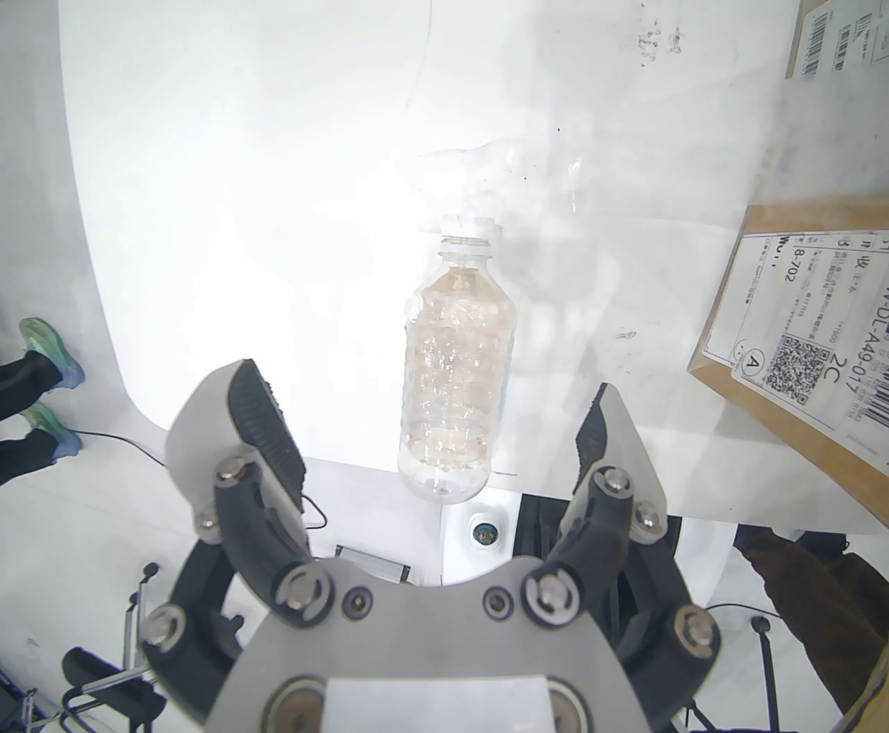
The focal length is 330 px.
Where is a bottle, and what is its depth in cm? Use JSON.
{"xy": [461, 319], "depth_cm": 18.1}
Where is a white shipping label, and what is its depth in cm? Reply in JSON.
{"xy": [788, 342], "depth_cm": 15.4}
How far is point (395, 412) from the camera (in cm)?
27.5
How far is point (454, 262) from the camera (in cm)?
18.5
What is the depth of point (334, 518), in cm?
119.4
